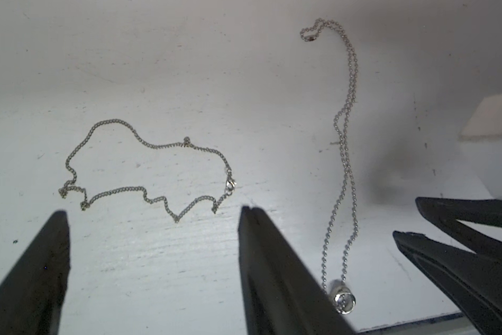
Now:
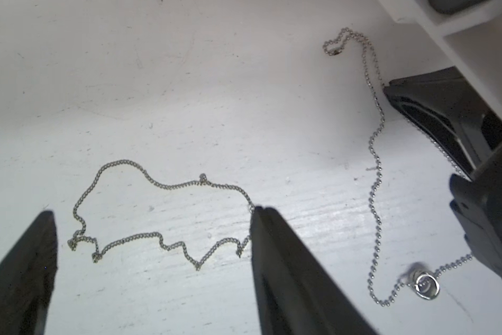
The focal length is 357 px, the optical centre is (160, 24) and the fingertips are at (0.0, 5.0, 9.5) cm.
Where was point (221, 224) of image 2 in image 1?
[200, 183]
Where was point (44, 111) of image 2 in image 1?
[45, 69]
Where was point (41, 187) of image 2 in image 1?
[37, 139]
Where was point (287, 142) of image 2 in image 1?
[263, 114]
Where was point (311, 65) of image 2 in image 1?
[289, 48]
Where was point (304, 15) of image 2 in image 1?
[285, 3]
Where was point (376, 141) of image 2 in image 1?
[340, 119]
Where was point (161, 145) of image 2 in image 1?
[150, 108]
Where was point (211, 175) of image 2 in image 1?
[194, 139]
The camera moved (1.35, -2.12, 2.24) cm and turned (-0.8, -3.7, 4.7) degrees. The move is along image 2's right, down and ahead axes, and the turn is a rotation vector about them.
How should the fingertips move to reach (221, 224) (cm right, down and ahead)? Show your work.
Match in image 1: (200, 183)
Lens distortion: small
Without the rotation = (200, 183) rotated by (0.8, 3.7, -4.7) degrees = (236, 174)
Disparity in y = 174 - 224 = -50 px
Pixels from centre = 174 - 24 = 150 px
Depth = (focal length * move down - pixels from centre * move ahead) / disparity = (357 * (-2.12) - 150 * 2.24) / (-50) = (-756.84 - 336) / (-50) = -1092.84 / (-50) = 21.9 cm
Right of the camera ≈ 3.7 cm
Down from the camera ≈ 11.5 cm
From the fingertips = (right, down, depth) - fingertips = (3.7, 11.5, 21.9) - (0.0, 5.0, 9.5) = (3.7, 6.5, 12.4) cm
Between the fingers? no
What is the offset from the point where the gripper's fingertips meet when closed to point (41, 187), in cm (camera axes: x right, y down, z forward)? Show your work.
Match in image 1: (37, 139)
Lens distortion: small
Without the rotation = (37, 139) rotated by (0.8, 3.7, -4.7) degrees = (72, 140)
Disparity in y = 140 - 187 = -47 px
Pixels from centre = 140 - 24 = 116 px
Depth = (focal length * move down - pixels from centre * move ahead) / disparity = (357 * (-2.12) - 116 * 2.24) / (-47) = (-756.84 - 259.84) / (-47) = -1016.68 / (-47) = 21.6 cm
Right of the camera ≈ -7.2 cm
Down from the camera ≈ 9.3 cm
From the fingertips = (right, down, depth) - fingertips = (-7.2, 9.3, 21.6) - (0.0, 5.0, 9.5) = (-7.2, 4.3, 12.1) cm
Between the fingers? no
